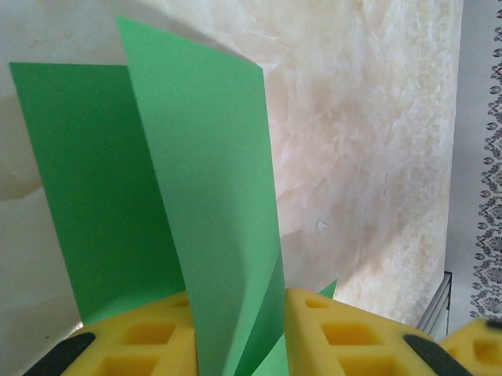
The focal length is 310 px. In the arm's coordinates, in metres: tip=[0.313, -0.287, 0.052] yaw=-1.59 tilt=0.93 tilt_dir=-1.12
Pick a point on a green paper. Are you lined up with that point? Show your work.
Green paper: at (79, 107)
Where the gripper would land if it went straight down: (180, 276)
Error right in the picture ~ -0.033 m
Error up in the picture ~ 0.058 m
Picture right, in the arm's axes = (cos(yaw), sin(yaw)) = (cos(-1.59), sin(-1.59)) = (-0.019, -1.000)
Picture up, in the arm's axes = (-sin(yaw), cos(yaw)) = (1.000, -0.019)
Move = error right * picture right + error up * picture up = -0.033 * (-0.019, -1.000) + 0.058 * (1.000, -0.019) = (0.059, 0.032) m
Target = tip + move = (0.313, -0.287) + (0.059, 0.032) = (0.372, -0.255) m
Length of the move = sqrt(0.059**2 + 0.032**2) = 0.067 m
Lined up (within 0.02 m)? 0.067 >= 0.02, so no
